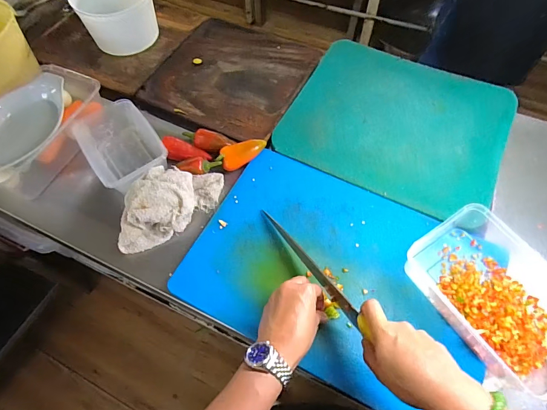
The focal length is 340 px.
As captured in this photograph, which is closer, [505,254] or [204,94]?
[505,254]

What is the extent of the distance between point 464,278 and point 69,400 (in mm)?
1299

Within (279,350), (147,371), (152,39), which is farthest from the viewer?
(147,371)

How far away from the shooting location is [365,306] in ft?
1.32

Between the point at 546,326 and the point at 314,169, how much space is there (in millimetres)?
407

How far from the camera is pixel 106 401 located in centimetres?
116.6

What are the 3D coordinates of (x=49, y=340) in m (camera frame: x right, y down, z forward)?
(-0.788, 0.477, 1.186)

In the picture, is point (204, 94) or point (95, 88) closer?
point (95, 88)

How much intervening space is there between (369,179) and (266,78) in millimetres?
321

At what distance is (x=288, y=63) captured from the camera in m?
0.74

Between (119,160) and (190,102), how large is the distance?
18.6cm

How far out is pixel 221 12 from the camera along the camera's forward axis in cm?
217.2

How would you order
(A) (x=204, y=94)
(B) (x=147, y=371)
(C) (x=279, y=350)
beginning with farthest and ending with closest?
(B) (x=147, y=371), (A) (x=204, y=94), (C) (x=279, y=350)

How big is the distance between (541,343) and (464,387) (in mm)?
243

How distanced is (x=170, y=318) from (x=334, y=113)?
3.304ft

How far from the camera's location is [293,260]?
20.62 inches

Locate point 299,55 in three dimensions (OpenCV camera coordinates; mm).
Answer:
(59, -335, 758)

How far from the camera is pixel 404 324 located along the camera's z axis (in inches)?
14.42

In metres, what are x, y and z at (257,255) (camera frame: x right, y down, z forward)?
(-0.025, 0.079, 0.526)

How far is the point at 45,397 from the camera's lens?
3.721 ft

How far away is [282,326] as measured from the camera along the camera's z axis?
38.7 cm

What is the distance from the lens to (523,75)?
1.05m

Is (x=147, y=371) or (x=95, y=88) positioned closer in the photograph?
(x=95, y=88)
